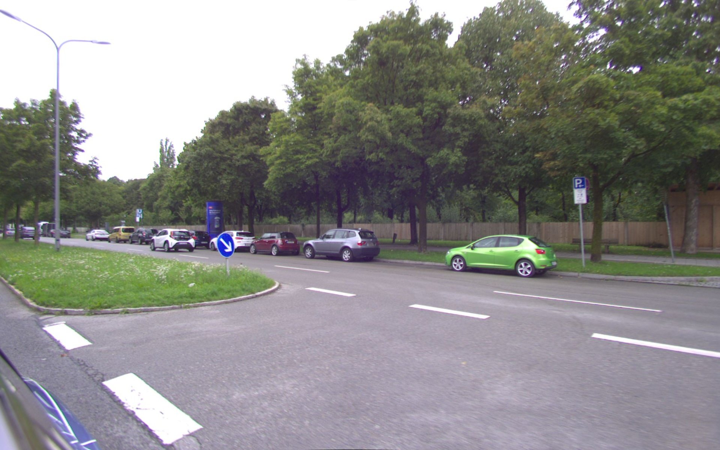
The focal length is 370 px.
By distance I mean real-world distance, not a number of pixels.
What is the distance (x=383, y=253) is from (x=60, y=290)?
53.3 ft

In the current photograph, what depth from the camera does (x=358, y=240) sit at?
18.0 m

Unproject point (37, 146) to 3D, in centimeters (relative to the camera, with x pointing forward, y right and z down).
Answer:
(1920, -1627, -387)

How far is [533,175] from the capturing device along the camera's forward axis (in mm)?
17977

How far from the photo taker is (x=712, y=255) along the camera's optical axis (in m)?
17.3

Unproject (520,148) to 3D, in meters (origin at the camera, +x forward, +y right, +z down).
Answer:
(18.92, 8.41, -3.70)

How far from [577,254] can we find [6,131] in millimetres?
30746

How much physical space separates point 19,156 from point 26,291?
17876mm

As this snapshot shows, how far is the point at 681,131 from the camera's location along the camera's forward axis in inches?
486

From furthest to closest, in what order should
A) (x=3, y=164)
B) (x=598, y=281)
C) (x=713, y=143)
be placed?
1. (x=3, y=164)
2. (x=713, y=143)
3. (x=598, y=281)

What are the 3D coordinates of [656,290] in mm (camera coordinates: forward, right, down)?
(10170, 8206, 1752)

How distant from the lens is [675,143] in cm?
1305

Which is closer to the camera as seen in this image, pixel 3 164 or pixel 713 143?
pixel 713 143

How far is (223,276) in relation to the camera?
8.67 metres

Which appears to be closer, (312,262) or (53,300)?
(53,300)

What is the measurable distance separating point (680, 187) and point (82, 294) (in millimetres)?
28240

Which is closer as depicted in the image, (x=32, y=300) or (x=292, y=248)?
(x=32, y=300)

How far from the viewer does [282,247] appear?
22018 millimetres

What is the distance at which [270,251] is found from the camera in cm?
2263

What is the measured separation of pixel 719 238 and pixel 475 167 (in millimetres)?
14022

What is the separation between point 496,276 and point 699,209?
1287 cm

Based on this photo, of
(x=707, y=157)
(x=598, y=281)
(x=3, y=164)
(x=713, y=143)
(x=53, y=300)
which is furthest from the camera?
(x=3, y=164)

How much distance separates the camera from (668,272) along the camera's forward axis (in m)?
12.2
